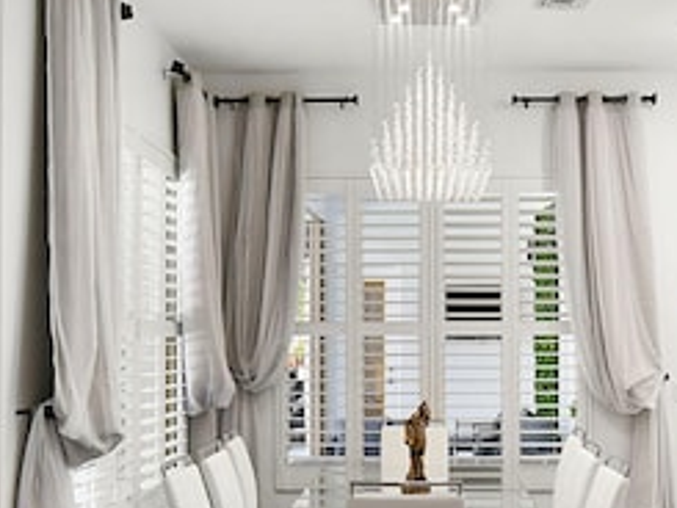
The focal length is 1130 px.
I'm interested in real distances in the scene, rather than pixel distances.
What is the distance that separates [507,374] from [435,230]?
2.85 ft

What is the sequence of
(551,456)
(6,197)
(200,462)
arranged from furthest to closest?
(551,456) → (200,462) → (6,197)

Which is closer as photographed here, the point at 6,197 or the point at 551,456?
the point at 6,197

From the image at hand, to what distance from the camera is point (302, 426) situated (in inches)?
240

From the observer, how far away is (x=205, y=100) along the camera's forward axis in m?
5.95

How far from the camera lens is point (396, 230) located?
614 centimetres

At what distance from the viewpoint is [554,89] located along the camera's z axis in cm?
609

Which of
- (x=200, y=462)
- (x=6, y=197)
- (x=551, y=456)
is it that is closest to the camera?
(x=6, y=197)

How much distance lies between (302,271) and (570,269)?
1.43m

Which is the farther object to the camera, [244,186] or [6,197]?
[244,186]

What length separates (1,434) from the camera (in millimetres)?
3386

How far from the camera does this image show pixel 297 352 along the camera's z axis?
612cm

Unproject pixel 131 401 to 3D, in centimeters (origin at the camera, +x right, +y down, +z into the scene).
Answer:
(-88, 63, 486)

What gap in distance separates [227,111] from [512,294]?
1.82 metres

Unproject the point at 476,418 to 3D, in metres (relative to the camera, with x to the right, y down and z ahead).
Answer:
(0.75, 0.89, 6.01)

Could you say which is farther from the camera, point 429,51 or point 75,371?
point 429,51

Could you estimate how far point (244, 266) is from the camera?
6.04 metres

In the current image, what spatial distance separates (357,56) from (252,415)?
198cm

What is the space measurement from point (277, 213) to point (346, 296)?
1.91 ft

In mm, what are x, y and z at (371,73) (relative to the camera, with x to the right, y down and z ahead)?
(186, -982, 6184)

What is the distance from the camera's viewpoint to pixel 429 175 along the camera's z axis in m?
4.62

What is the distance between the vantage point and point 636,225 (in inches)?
232

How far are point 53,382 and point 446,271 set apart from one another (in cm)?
290
